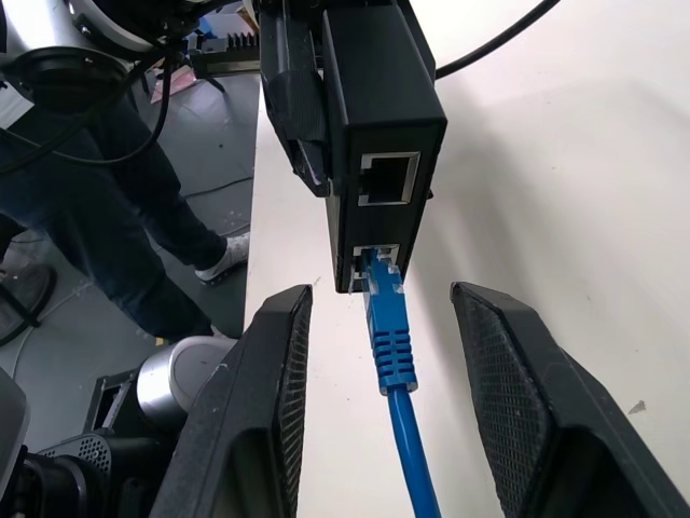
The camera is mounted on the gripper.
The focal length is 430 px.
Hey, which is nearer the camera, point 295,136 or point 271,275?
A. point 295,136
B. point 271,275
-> A
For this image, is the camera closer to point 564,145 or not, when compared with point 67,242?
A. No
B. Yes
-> B
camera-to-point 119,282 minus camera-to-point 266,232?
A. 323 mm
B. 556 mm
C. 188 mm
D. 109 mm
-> B
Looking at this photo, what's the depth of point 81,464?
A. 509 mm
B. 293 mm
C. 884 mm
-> B
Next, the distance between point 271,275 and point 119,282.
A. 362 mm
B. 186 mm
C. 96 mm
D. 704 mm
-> D
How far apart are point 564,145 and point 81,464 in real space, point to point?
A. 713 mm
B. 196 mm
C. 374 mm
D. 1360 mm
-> C
